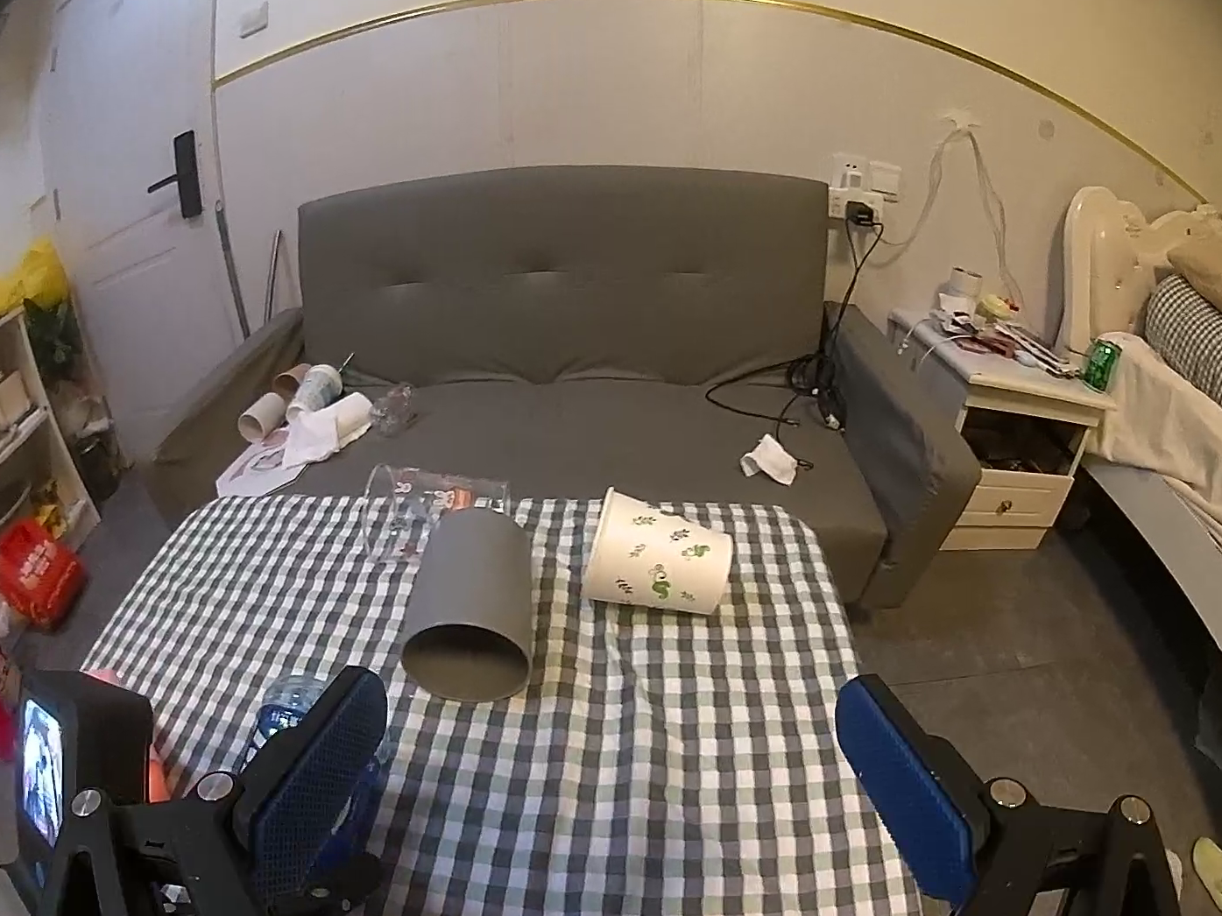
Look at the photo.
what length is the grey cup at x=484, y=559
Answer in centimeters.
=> 11.6 centimeters
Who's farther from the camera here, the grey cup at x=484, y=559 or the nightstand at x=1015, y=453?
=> The nightstand
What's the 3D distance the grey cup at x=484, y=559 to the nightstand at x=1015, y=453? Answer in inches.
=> 52.5 inches
